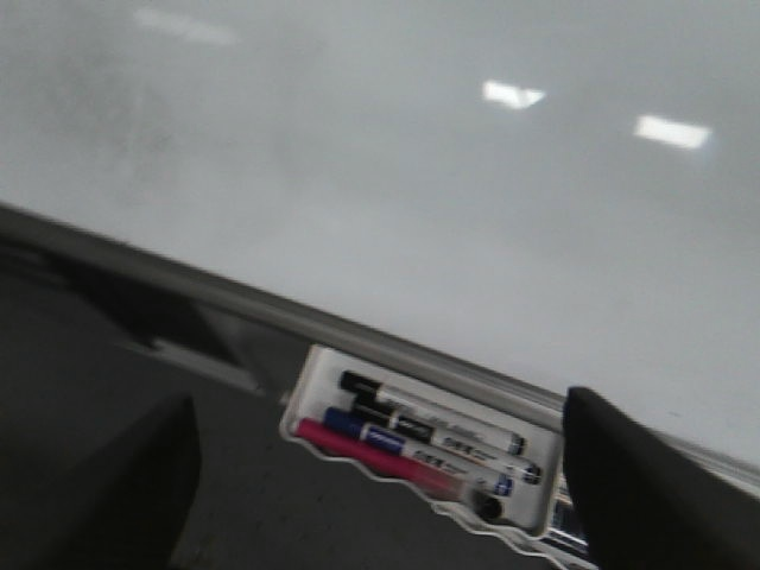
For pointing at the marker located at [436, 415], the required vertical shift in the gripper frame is down.
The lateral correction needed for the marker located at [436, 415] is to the right.
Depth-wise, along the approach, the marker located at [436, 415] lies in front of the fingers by 10.6 in.
